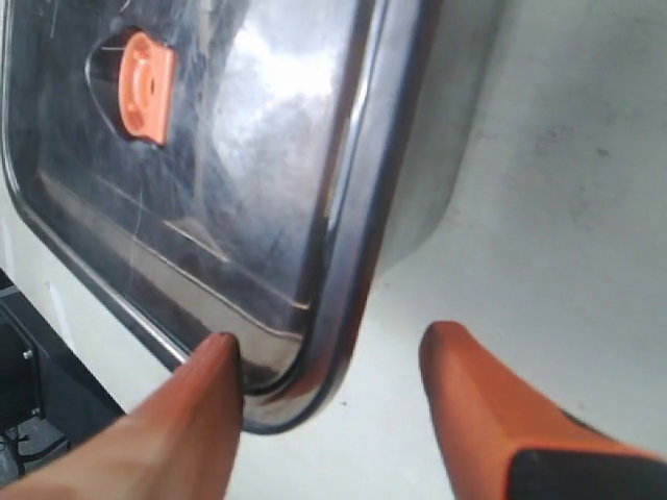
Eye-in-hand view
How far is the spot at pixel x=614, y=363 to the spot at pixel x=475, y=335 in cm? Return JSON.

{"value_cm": 4.4}

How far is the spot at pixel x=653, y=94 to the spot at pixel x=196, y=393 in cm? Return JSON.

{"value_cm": 13.0}

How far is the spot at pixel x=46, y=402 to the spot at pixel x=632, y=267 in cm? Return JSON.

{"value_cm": 60.5}

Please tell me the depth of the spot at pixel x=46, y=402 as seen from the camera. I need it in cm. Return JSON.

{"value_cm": 56.6}

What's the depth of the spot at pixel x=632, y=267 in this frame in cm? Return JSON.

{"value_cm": 14.4}

